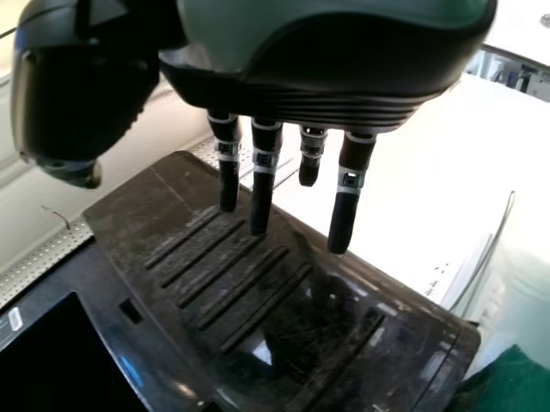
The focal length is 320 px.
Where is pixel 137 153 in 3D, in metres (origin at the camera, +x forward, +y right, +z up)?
(0.788, -0.426, 0.126)

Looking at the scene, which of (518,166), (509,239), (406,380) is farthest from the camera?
(518,166)

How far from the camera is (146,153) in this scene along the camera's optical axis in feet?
2.642

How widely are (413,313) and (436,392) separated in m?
0.039

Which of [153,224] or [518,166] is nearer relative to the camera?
[153,224]

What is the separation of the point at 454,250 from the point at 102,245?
588mm

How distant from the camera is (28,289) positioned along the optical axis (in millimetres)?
184

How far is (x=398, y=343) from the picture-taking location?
13.2 cm

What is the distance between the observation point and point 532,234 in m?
0.582

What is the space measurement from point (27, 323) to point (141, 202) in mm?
125

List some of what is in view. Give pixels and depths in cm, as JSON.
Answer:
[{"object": "panel", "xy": [258, 282], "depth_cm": 16.2}]

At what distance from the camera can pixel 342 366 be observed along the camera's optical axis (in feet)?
0.416

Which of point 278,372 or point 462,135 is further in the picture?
point 462,135

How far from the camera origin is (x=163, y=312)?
14.9 cm

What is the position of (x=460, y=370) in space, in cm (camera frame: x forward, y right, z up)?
(11.7, 7.0, -7.4)

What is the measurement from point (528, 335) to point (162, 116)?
3.184 feet

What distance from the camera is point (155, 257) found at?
0.173 meters

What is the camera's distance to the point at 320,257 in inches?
6.75
